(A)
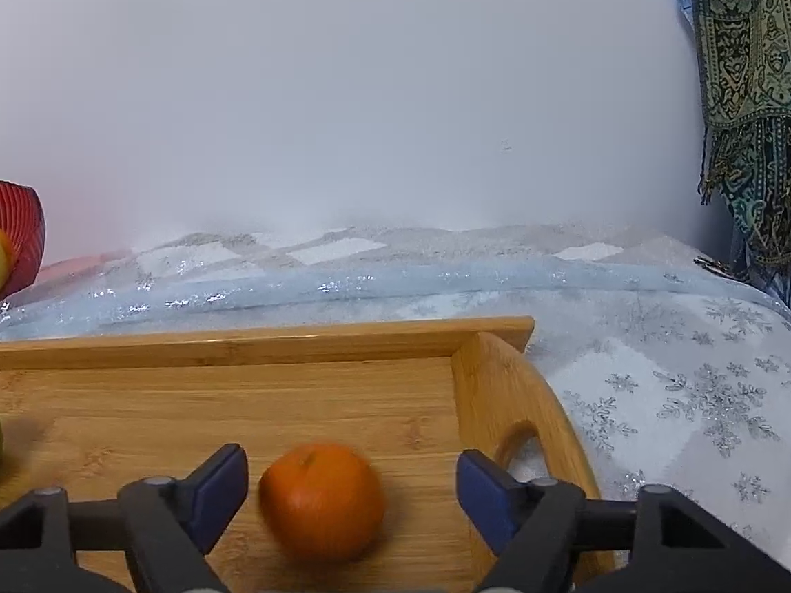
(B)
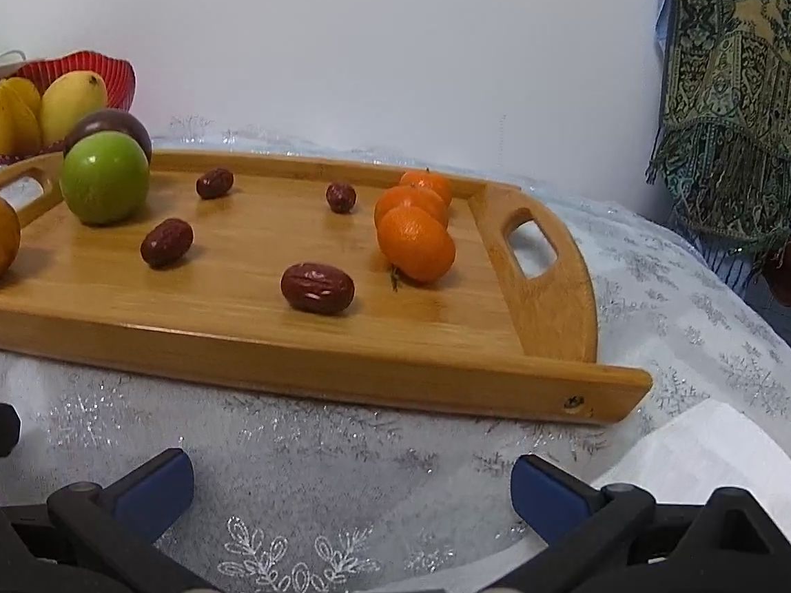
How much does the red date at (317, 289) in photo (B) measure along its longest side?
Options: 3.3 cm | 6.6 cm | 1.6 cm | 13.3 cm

3.3 cm

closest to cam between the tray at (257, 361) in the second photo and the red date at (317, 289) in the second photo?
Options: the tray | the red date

the tray

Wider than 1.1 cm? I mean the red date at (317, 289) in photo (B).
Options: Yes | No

Yes

